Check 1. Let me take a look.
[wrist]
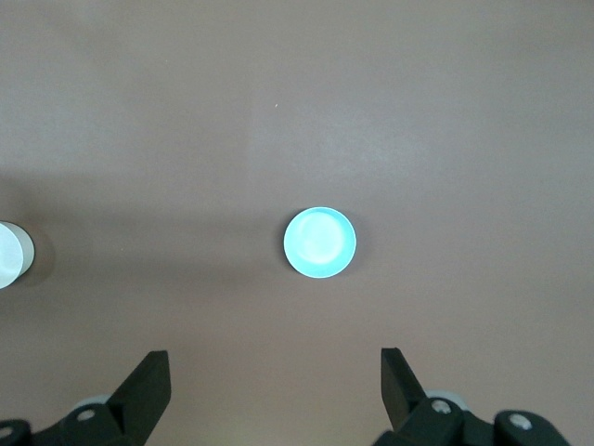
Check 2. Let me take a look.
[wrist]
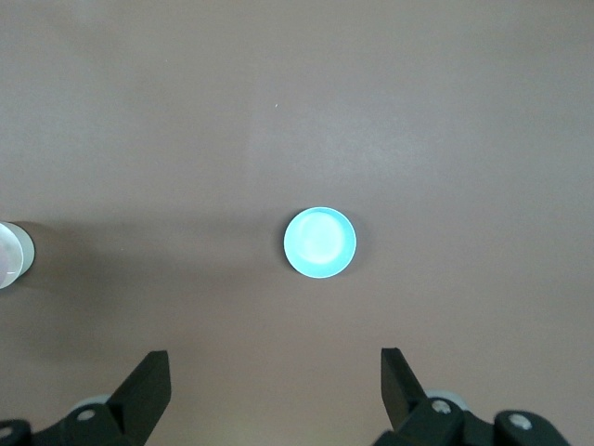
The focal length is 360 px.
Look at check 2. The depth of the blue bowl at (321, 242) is 24.6 in.
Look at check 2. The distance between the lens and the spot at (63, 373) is 26.3 in.
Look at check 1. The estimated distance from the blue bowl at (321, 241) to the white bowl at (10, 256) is 20.0 in.
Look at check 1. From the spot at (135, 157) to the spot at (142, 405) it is 22.7 in.
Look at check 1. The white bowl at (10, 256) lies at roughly 22.7 in from the camera.
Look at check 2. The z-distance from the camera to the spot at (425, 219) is 25.2 in.
